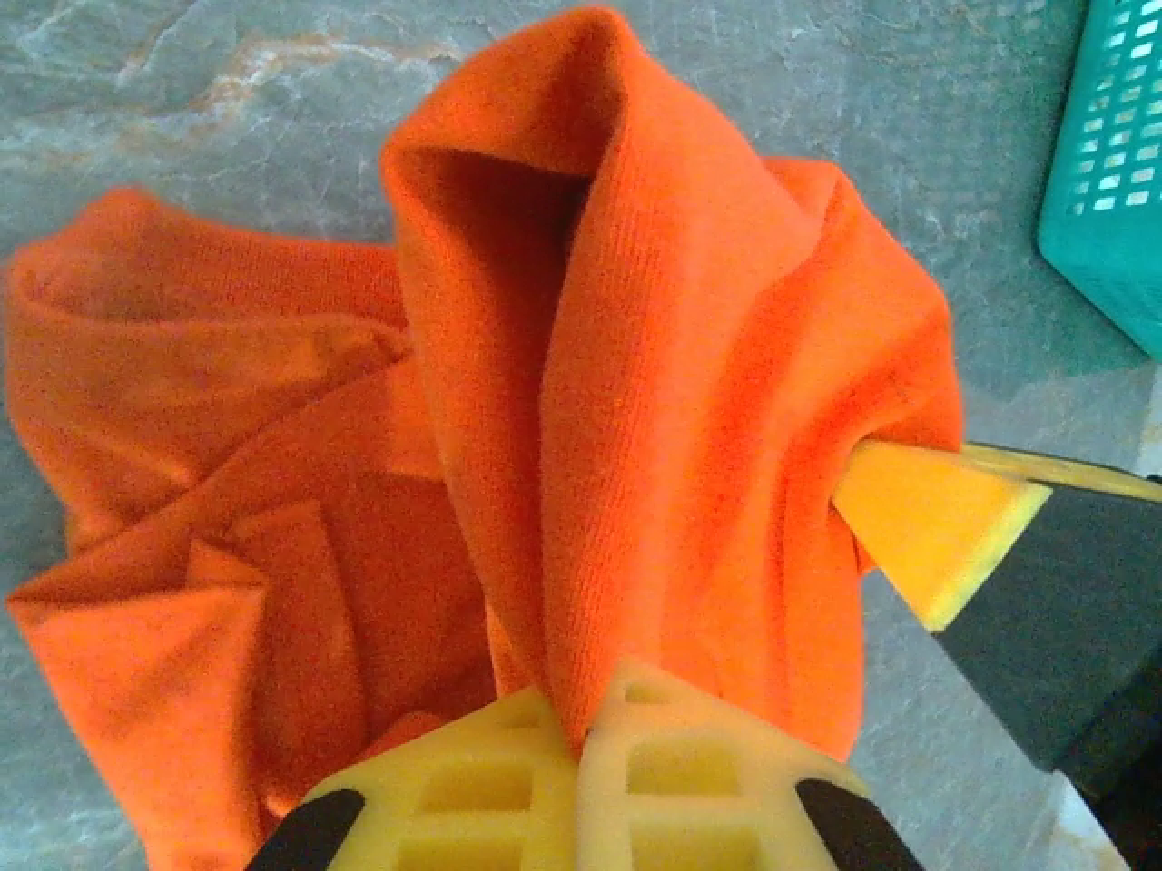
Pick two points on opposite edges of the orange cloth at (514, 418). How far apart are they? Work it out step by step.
Real size ≈ 17.9 cm
Edges: (64, 501), (950, 339)
Apparent size = √((950 − 64)² + (501 − 339)²) = 901 px
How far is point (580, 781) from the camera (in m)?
0.064
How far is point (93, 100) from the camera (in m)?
0.126
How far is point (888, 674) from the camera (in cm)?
34.4
